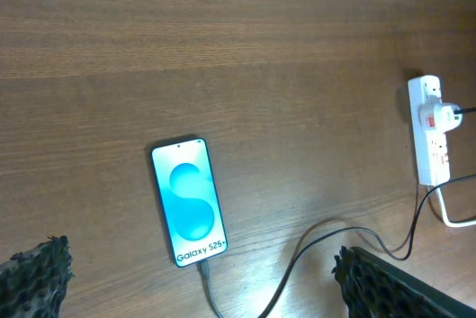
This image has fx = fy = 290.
Quick one: is the phone seen at [182, 163] leftward of the tool tip?
a. Yes
b. No
Answer: a.
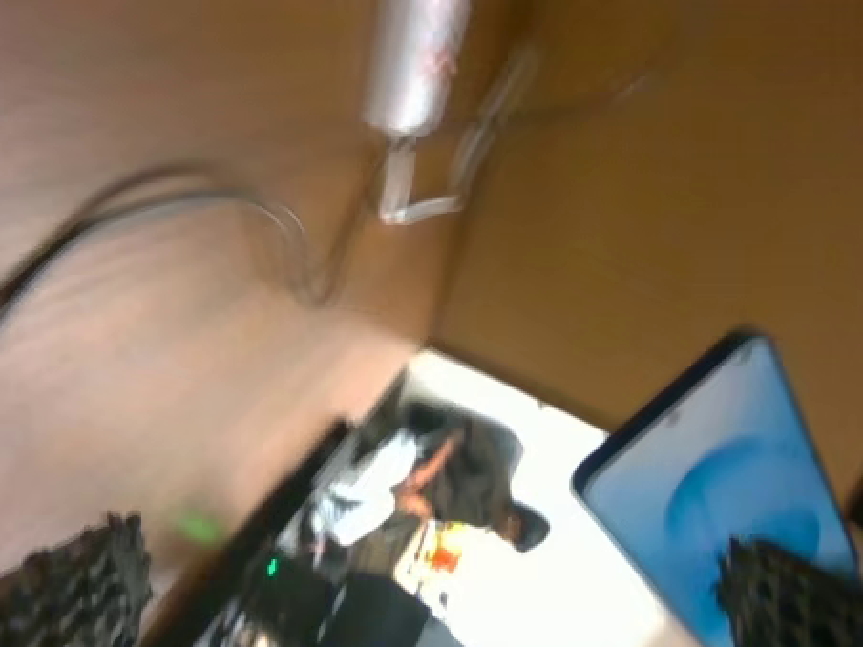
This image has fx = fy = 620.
Quick one: is the phone seen at [703, 476] leftward of the tool tip?
a. No
b. Yes
Answer: a.
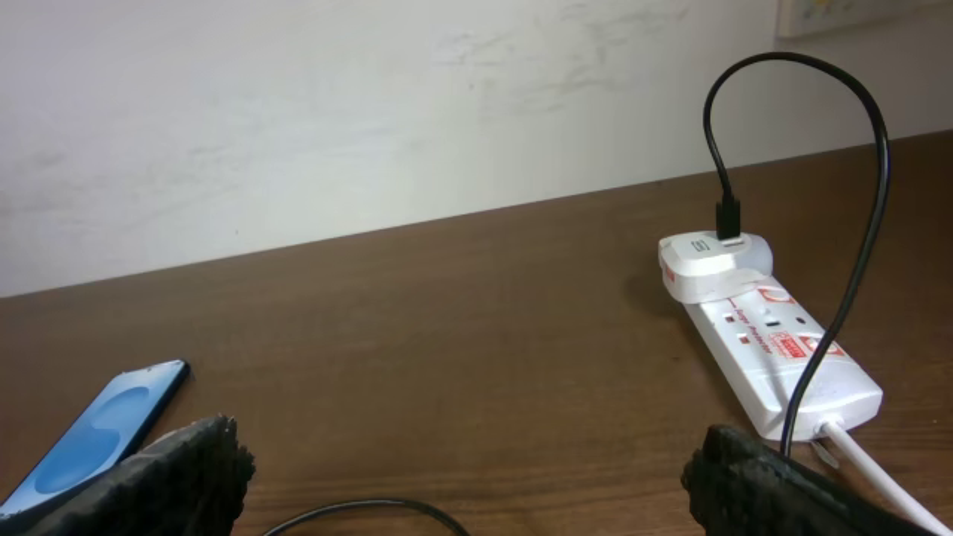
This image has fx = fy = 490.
Quick one: is the phone seen at [104, 436] leftward of the tool tip?
a. No
b. Yes
Answer: b.
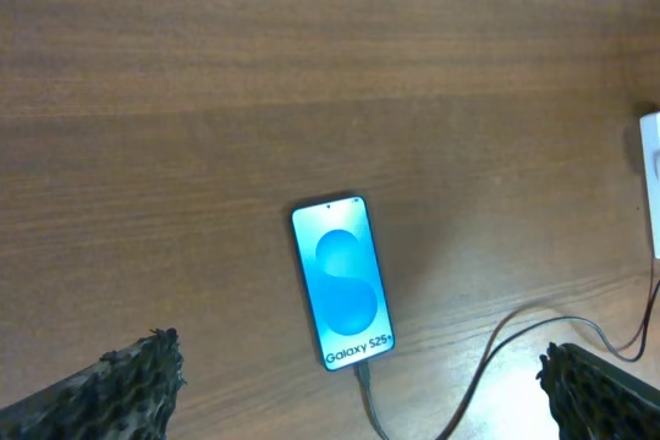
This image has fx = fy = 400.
Quick one: is the phone seen at [333, 230] leftward of the tool tip?
a. Yes
b. No
Answer: a.
